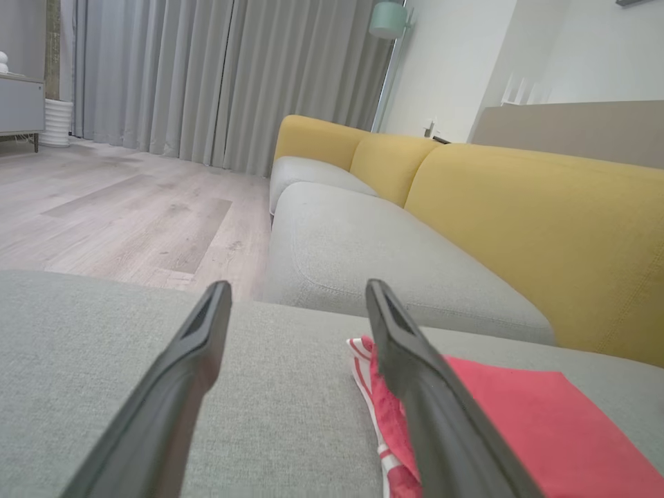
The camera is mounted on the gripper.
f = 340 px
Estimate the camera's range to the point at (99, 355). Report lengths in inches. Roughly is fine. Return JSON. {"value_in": 9}
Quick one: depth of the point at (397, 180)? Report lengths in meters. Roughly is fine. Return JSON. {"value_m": 1.81}
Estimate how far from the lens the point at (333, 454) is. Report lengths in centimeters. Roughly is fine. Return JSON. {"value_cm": 21}
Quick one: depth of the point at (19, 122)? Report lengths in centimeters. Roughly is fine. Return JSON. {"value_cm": 193}
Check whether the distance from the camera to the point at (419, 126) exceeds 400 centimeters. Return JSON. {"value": false}
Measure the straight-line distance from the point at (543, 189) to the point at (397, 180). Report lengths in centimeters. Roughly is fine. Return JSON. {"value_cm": 94}
